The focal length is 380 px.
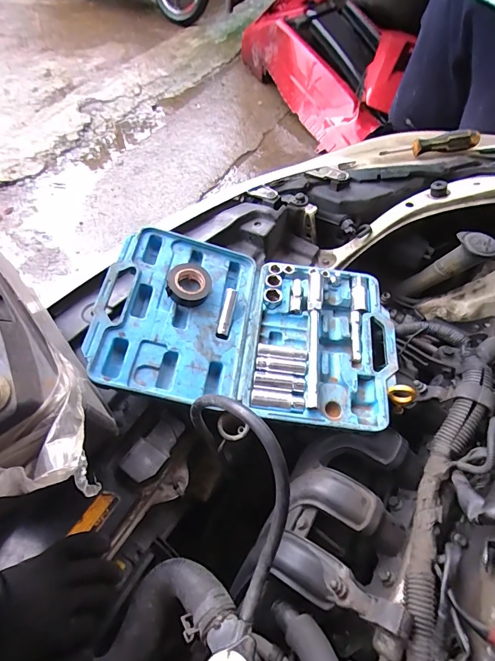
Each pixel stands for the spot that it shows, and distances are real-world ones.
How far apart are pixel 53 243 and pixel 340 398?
4.760 feet

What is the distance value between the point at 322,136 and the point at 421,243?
146.7 cm

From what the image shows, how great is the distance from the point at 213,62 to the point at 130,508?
102.63 inches

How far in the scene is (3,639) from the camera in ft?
1.12

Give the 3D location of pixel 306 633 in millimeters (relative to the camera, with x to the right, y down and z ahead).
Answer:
(58, 298, 372)

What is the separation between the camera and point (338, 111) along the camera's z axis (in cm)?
179.6

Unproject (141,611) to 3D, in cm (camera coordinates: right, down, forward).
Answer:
(-11.2, 29.8, 40.0)

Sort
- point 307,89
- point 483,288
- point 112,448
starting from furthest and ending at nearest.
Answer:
point 307,89 > point 483,288 > point 112,448

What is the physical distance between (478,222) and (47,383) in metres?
0.75

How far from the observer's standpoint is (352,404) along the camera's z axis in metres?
0.48

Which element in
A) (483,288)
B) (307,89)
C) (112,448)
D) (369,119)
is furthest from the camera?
(307,89)

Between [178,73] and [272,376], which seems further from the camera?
[178,73]

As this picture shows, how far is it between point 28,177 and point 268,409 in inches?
70.61

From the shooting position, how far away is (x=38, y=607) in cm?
35.6

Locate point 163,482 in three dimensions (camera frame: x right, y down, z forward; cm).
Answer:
(-10.4, 18.7, 46.5)

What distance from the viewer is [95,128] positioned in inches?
76.33

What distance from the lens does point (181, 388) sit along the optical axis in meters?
0.46

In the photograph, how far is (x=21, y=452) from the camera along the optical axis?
0.28 meters

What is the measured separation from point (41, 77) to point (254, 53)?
1.20 m

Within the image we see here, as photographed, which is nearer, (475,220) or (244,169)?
(475,220)

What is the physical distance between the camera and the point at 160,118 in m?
2.10

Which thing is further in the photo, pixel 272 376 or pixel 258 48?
pixel 258 48

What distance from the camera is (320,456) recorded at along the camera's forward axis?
478 millimetres
